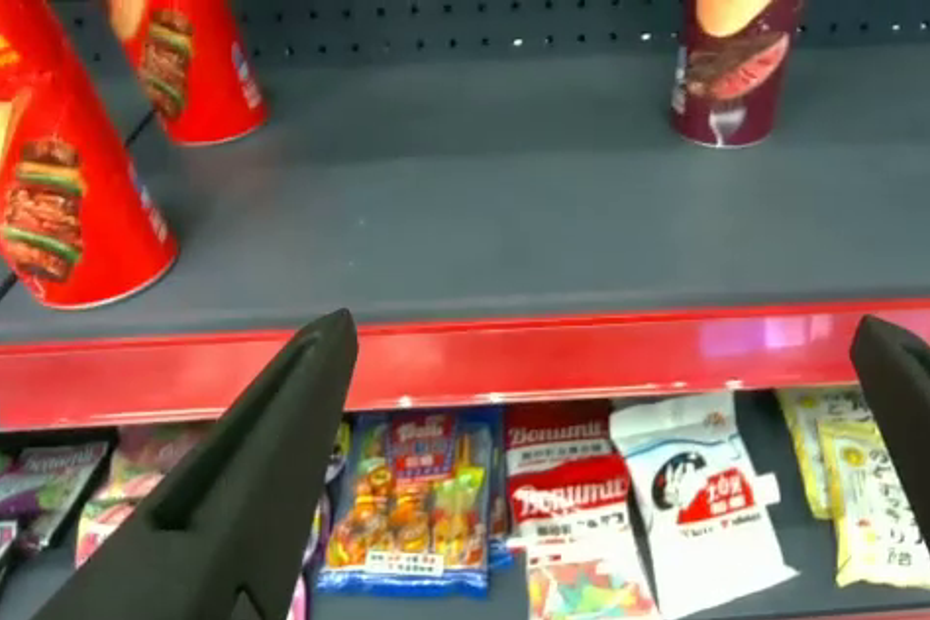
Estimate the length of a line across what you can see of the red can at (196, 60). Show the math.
True size ~ 6.2 cm
Endpoints: (142, 80), (239, 45)
Size in the image = sqrt((239 - 142)**2 + (80 - 45)**2) = 103 px
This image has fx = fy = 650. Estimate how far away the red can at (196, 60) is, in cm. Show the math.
Depth = focal length * true size / size in the image = 650 * 6.2 / 103 = 39.1 cm
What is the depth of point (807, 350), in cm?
30.2
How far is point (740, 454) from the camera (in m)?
0.675
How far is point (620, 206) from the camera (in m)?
0.354
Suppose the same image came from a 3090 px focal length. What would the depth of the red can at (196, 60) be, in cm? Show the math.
Depth = focal length * true size / size in the image = 3090 * 6.2 / 103 = 186.0 cm
